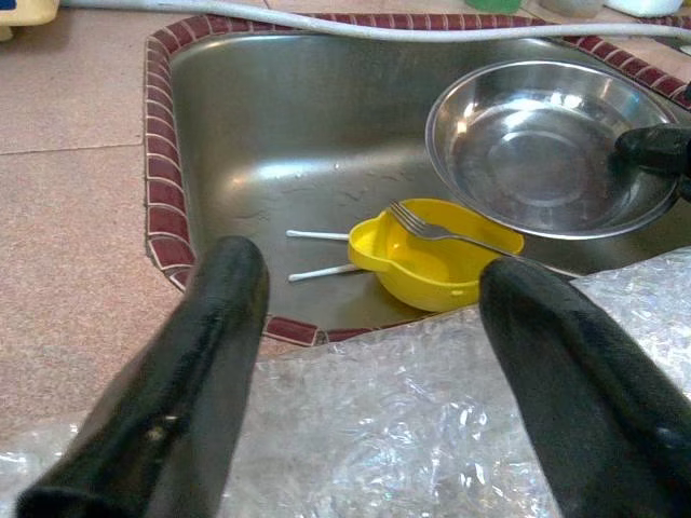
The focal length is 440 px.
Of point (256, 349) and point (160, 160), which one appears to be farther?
point (160, 160)

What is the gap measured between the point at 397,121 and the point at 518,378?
0.421 m

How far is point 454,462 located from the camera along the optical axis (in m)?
0.097

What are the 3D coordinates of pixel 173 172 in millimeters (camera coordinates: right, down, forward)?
(-87, -43, 213)

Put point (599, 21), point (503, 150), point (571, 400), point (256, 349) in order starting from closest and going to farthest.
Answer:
point (571, 400) < point (256, 349) < point (503, 150) < point (599, 21)

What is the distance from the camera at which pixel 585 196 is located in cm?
29.0

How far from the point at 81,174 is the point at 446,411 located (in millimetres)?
190

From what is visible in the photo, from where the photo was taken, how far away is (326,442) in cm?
9.8

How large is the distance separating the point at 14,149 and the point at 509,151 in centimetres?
29.6

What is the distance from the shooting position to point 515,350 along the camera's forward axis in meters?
0.087

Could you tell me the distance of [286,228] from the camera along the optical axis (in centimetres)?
41.5

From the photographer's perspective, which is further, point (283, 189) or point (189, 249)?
point (283, 189)

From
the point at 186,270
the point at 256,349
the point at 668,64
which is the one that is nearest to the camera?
the point at 256,349

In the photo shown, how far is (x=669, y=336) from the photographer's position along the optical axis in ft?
0.395

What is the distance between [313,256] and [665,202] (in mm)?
263

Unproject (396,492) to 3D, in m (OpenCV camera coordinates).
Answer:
(0.010, 0.049, 0.092)

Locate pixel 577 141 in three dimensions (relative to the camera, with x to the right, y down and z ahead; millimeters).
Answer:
(164, -85, 311)

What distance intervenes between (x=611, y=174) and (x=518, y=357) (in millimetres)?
266

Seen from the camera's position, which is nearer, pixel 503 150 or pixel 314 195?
pixel 503 150

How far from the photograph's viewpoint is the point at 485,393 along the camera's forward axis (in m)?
0.107

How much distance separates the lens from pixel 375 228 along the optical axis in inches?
13.58

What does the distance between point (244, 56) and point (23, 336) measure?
0.308 meters

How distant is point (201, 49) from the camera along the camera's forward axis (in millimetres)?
346
